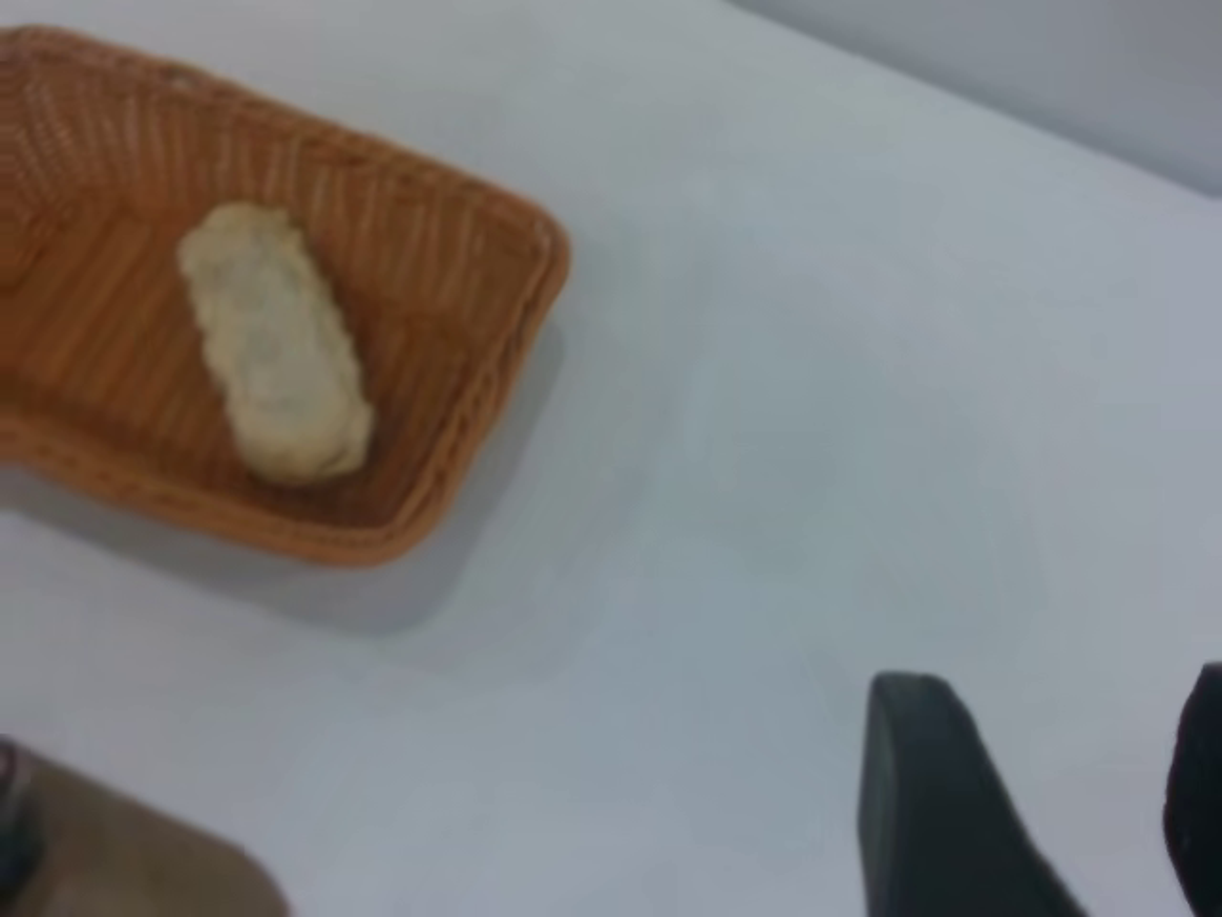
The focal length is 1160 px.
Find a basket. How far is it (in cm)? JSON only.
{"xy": [447, 268], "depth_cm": 56.8}
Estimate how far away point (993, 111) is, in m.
0.717
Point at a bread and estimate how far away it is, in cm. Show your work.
Position in the image: (277, 344)
Edges: (209, 367), (341, 318)
Size in the image = √((341 − 209)² + (367 − 318)²) = 141 px
True size ≈ 6.2 cm
Depth = focal length × true size / size in the image = 1160 × 6.2 / 141 = 51.0 cm
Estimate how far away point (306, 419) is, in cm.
51.0
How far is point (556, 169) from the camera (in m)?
0.659
